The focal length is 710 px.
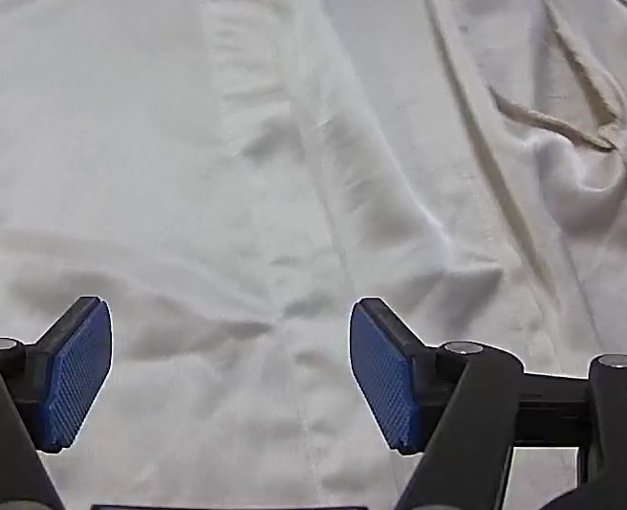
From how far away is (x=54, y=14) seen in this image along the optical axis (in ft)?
1.013

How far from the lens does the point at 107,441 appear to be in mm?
247

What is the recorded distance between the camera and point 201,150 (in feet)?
0.985

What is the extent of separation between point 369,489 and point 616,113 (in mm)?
222

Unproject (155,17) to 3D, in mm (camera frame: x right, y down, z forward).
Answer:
(-74, -112, 321)

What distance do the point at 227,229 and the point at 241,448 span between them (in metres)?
0.089

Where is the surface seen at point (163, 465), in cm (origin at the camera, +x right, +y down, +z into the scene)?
(-5.2, 7.7, 24.8)

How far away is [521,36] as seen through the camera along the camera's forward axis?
35.9cm

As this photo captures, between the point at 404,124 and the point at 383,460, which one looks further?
the point at 404,124

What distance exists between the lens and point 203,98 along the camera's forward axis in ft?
1.017

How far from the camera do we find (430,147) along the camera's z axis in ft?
1.055

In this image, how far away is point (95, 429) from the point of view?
0.247 metres

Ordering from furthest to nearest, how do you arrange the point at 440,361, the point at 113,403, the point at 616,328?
the point at 616,328
the point at 113,403
the point at 440,361

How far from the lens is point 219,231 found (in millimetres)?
289

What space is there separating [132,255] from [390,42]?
16.4cm

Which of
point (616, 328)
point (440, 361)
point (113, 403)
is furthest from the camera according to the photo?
point (616, 328)

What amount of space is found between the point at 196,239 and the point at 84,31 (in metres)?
0.116

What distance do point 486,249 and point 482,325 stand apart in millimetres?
35

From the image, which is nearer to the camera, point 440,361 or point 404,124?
point 440,361

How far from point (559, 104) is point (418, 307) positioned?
5.36 inches

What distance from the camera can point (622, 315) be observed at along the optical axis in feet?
1.013

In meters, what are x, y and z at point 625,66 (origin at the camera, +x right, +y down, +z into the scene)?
(0.176, -0.097, 0.362)
